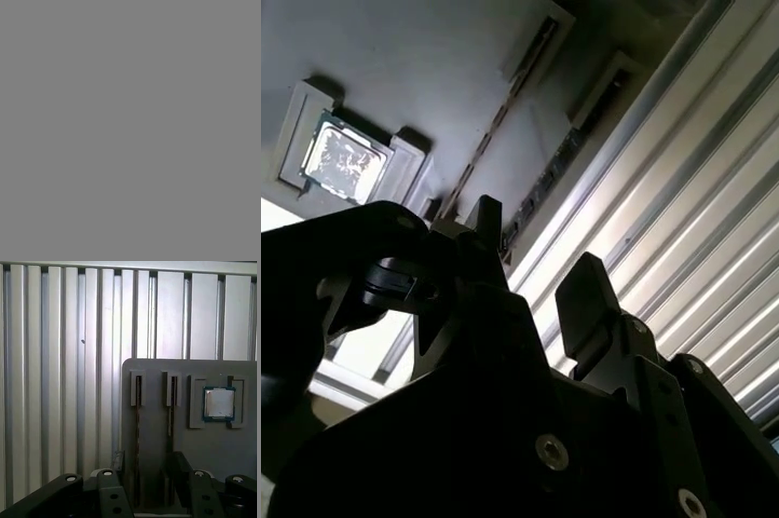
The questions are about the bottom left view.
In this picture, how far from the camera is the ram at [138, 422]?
I'd say 22.5 centimeters.

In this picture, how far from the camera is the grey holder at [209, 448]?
I'd say 23.6 centimeters.

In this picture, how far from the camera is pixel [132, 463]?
I'd say 23.1 centimeters.

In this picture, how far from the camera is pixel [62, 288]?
I'd say 23.3 centimeters.

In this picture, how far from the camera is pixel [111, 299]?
I'd say 23.5 centimeters.

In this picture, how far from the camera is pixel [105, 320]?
I'd say 23.6 centimeters.

